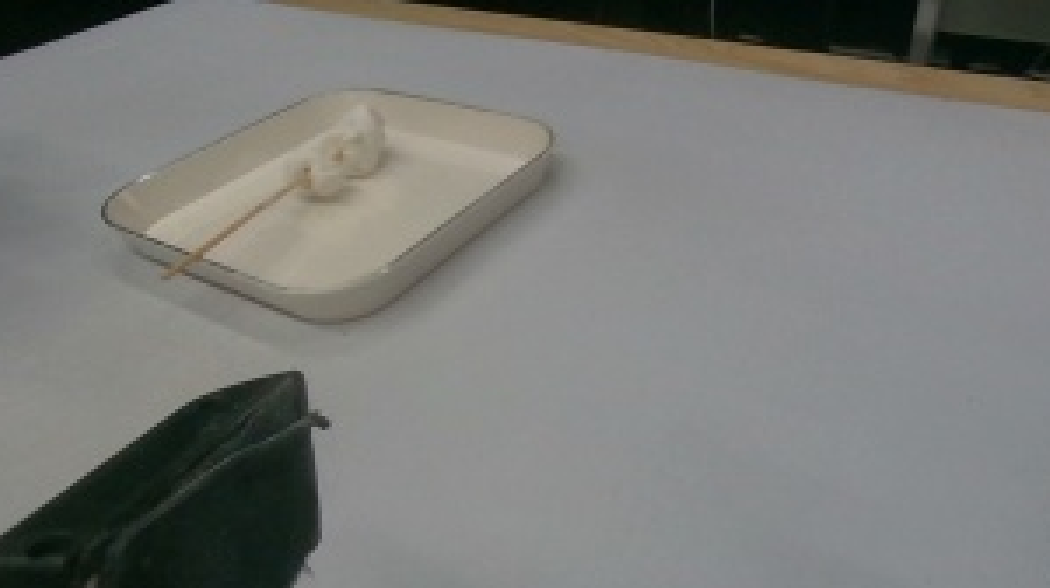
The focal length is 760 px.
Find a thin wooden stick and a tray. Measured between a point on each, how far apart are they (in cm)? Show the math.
Thin wooden stick: pixel (197, 253), depth ≈ 28.0 cm
Tray: pixel (323, 260), depth ≈ 29.9 cm
Offset across the image ≈ 4.0 cm
Depth offset = 29.9 - 28.0 = 1.9 cm
Total distance = √(offset across the image² + depth offset²) = √(4.0² + 1.9²) = 4.4 cm
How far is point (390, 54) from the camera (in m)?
0.492
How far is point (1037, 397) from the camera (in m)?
0.223
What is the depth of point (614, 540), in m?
0.194
